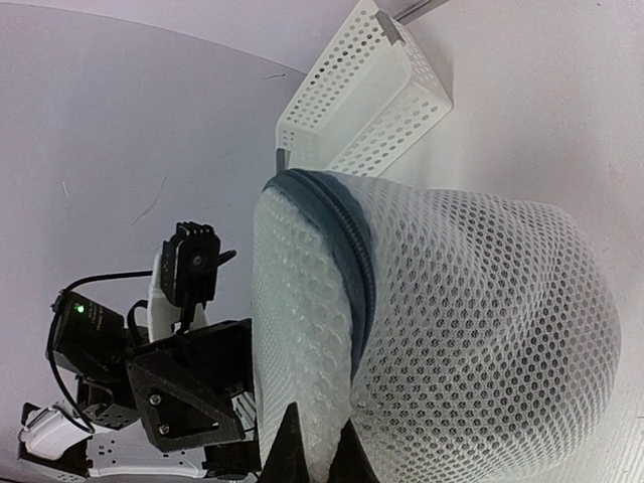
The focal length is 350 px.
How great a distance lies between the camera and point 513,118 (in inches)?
11.15

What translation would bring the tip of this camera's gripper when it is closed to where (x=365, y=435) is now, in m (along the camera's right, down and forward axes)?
(0.016, 0.014, 0.009)

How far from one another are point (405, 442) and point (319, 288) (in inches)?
2.76

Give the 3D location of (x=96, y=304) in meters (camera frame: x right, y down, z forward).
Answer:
(-0.185, 0.052, 0.249)

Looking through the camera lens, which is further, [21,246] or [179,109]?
[179,109]

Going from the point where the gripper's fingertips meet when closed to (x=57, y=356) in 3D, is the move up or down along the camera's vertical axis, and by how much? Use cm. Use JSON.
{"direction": "down", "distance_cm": 4.6}

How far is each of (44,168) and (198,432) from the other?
615 mm

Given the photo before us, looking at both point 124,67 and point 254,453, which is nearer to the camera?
point 254,453

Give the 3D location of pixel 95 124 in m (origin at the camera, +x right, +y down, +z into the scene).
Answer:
(-0.430, -0.231, 0.556)

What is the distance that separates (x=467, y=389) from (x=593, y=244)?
192mm

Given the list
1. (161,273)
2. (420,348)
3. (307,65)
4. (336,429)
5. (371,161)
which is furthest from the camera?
(307,65)

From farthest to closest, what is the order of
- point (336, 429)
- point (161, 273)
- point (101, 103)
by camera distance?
point (101, 103), point (161, 273), point (336, 429)

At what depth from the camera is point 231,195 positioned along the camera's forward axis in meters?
0.702

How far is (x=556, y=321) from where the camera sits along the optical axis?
0.135 m

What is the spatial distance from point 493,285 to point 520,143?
8.74 inches

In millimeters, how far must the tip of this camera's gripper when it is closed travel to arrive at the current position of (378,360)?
27

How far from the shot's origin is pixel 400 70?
0.437 metres

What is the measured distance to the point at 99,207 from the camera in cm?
57.1

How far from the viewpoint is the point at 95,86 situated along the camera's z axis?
54.8 centimetres

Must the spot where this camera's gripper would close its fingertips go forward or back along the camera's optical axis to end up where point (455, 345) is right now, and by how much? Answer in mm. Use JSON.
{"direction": "forward", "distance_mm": 19}

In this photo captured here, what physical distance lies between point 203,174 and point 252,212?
0.131 m

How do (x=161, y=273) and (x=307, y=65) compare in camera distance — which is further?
(x=307, y=65)

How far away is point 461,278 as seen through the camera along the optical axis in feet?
0.390

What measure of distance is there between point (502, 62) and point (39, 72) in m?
0.789

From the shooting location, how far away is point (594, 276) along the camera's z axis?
0.481 feet

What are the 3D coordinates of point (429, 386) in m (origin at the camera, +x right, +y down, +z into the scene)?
(0.040, 0.050, 0.109)

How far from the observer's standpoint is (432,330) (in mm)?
112
